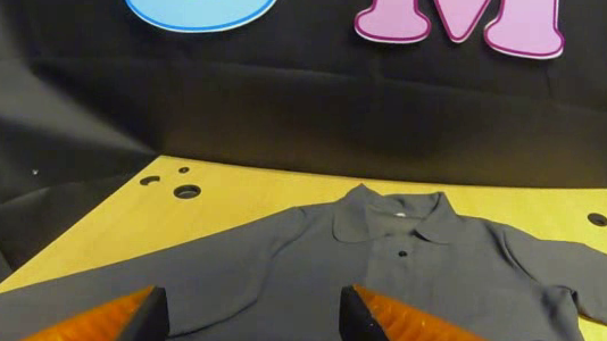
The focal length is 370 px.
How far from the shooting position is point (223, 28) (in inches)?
20.75

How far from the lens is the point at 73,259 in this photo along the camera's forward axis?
0.454m

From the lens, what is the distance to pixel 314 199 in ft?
2.108

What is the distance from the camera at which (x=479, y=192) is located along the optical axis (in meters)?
0.666

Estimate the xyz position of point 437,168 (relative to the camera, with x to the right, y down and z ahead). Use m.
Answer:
(0.254, 0.001, 0.659)

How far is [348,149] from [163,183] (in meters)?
0.368

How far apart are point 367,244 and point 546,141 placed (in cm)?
41.8

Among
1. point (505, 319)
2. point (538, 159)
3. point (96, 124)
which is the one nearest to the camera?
point (505, 319)

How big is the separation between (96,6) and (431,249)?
728 mm

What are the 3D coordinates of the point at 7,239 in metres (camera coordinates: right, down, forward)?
(-0.692, 0.216, 0.646)

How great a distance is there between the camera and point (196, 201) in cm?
62.4

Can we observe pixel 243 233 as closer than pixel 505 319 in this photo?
No

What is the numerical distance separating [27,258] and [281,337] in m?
0.740

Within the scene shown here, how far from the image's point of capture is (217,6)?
19.68 inches

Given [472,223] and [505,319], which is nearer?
[505,319]

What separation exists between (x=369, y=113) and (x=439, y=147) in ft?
0.491

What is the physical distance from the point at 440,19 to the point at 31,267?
0.750 meters

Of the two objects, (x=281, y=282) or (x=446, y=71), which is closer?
(x=281, y=282)

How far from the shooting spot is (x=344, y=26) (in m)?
0.506

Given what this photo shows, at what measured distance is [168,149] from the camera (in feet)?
2.407

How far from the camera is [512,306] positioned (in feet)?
1.194

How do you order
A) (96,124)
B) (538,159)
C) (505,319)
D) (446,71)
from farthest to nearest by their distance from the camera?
(96,124)
(538,159)
(446,71)
(505,319)

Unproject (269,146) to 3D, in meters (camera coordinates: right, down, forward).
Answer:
(-0.063, -0.052, 0.685)
